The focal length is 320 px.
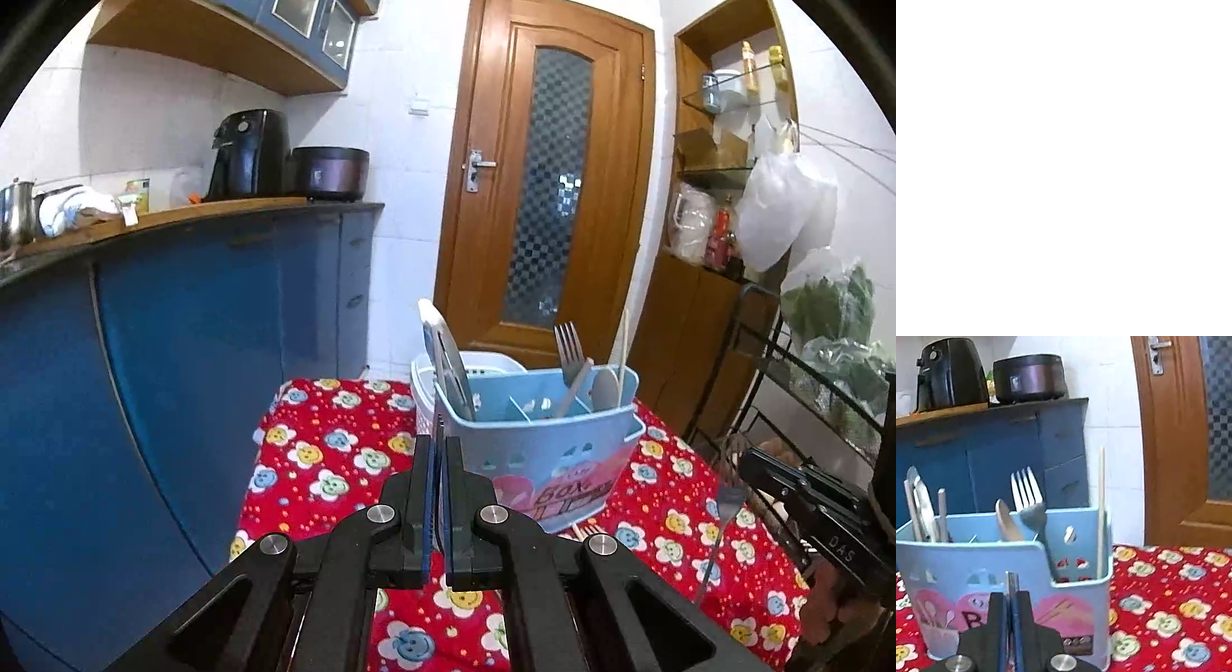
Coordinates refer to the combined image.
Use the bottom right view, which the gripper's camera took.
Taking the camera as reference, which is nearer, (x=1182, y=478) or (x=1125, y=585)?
(x=1125, y=585)

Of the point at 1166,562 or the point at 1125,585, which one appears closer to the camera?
the point at 1125,585

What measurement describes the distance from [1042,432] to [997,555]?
1.06 m

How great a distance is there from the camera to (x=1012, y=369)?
4.169 feet

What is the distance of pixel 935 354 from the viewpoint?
99.7cm

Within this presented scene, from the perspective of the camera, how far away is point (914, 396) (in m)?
1.25

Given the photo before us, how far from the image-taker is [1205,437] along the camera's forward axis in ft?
4.16

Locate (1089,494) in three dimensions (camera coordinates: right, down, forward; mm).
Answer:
(131, -52, 1650)

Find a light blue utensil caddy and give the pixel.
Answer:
[986,570]

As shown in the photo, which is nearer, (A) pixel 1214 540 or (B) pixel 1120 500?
(A) pixel 1214 540

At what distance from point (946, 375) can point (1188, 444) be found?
1019 mm

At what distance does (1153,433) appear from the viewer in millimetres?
1375

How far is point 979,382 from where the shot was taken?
113.0 cm

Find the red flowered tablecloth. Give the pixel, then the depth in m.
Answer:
[1188,628], 0.314 m

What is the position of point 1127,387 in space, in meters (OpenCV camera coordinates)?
(0.303, -0.532, 1.389)

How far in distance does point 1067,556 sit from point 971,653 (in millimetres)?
213

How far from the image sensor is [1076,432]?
1.48 metres

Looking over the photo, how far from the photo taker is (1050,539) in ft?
0.95

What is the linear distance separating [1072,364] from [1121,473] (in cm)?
58.2
